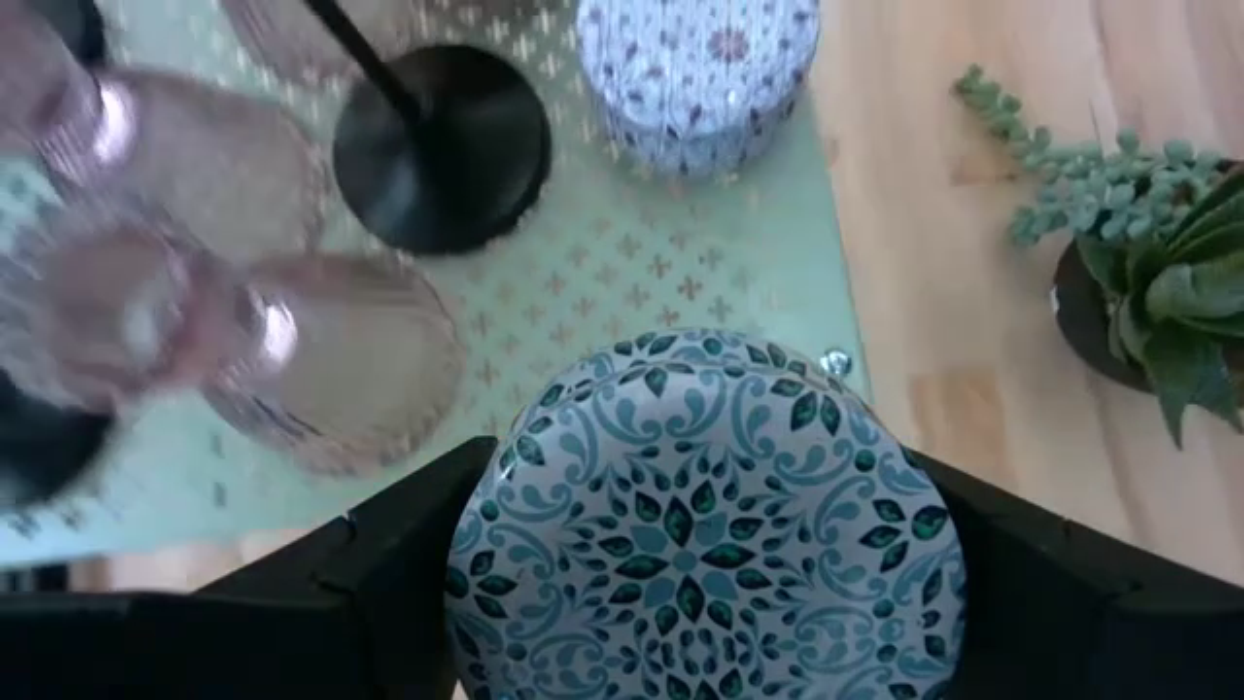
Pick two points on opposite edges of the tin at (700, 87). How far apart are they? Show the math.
Real size ~ 5.3 cm
Edge pixels: (589, 87), (799, 87)
Apparent size = 799 - 589 = 210 px
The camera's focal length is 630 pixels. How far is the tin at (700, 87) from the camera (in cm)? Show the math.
Distance = focal length * real size / apparent size = 630 * 5.3 / 210 = 15.9 cm
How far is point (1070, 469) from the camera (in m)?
0.303
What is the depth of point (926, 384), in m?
0.313
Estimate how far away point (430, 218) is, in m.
0.188
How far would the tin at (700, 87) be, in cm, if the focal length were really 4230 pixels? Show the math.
Distance = focal length * real size / apparent size = 4230 * 5.3 / 210 = 106.8 cm
